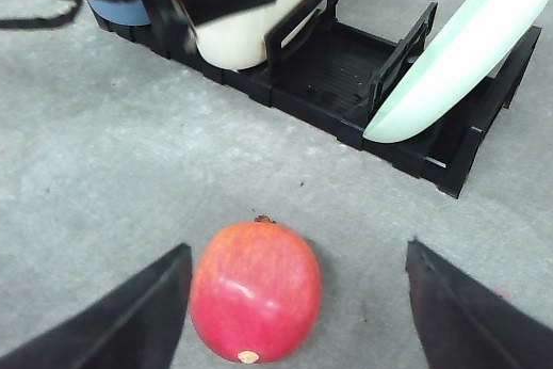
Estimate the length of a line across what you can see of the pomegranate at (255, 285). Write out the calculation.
Physical size ≈ 8.0 cm
Endpoints: (255, 218), (255, 363)
Size in pixels = 363 - 218 = 145 px
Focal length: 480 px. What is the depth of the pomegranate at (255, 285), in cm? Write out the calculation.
Distance from the camera = focal length × physical size / size in pixels = 480 × 8.0 / 145 = 26.5 cm
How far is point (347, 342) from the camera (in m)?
0.305
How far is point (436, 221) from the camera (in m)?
0.353
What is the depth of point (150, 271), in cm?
10.6
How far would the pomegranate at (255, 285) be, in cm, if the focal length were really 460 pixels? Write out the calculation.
Distance from the camera = focal length × physical size / size in pixels = 460 × 8.0 / 145 = 25.4 cm
